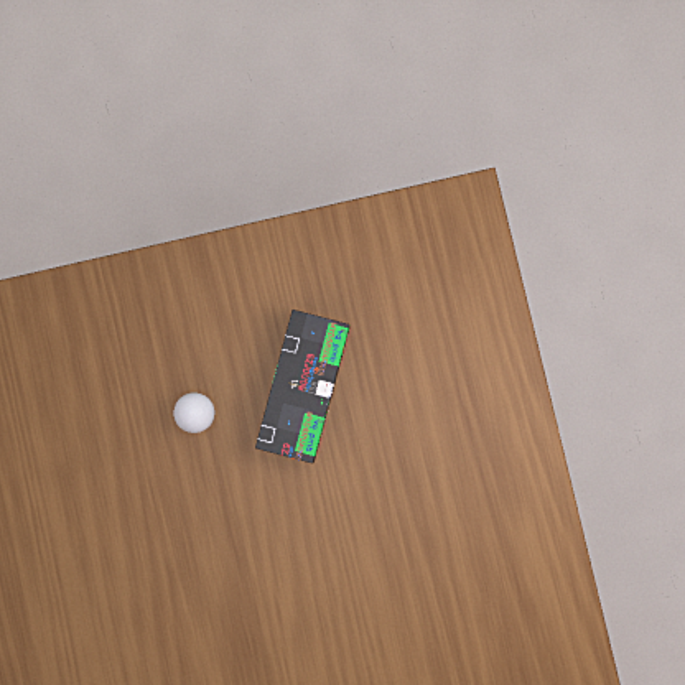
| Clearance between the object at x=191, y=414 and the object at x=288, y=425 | 53 mm |
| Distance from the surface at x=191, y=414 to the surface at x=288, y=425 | 102 mm |
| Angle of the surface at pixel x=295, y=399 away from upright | 90 deg |
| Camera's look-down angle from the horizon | 84 deg |
